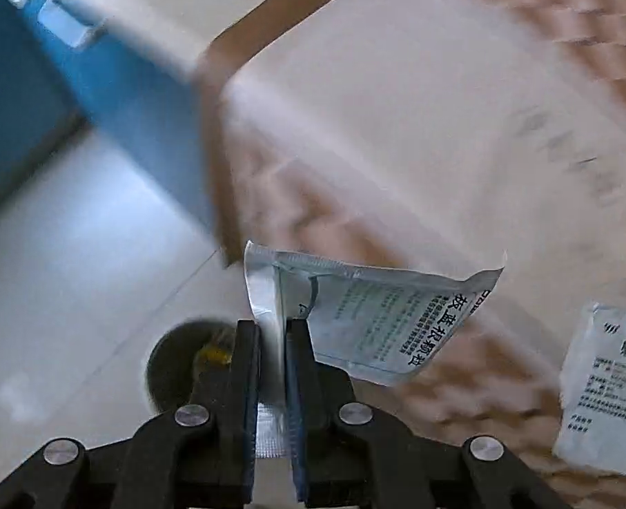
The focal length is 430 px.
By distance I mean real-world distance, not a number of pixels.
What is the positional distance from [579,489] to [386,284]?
0.387 meters

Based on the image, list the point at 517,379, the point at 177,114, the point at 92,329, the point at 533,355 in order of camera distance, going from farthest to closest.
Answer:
the point at 92,329
the point at 177,114
the point at 517,379
the point at 533,355

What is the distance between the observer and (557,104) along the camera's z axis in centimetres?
28.1

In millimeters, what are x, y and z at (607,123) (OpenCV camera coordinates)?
(256, -104, 284)

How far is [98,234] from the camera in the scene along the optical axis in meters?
0.981

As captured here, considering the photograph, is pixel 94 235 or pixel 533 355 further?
pixel 94 235

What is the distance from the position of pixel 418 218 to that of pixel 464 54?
0.150 meters

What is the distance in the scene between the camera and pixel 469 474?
0.207ft

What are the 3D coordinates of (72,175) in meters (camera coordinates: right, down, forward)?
(-0.663, -0.212, 1.015)

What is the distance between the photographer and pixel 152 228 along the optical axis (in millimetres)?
995

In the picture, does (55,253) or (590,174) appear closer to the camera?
(590,174)

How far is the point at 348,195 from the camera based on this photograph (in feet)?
0.857

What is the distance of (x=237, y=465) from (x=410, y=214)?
0.646 ft

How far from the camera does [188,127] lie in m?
0.404

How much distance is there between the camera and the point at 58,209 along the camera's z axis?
0.988 m

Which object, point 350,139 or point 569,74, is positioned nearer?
point 350,139

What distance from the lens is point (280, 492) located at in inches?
33.14

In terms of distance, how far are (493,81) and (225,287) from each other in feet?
2.621

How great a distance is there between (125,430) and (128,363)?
16.4 cm

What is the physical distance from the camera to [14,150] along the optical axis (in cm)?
89.4

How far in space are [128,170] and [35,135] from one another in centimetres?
29.3

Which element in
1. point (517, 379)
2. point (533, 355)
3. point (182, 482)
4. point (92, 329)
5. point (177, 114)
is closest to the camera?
point (182, 482)

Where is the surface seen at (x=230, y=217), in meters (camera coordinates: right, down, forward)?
(-0.091, -0.040, 0.460)
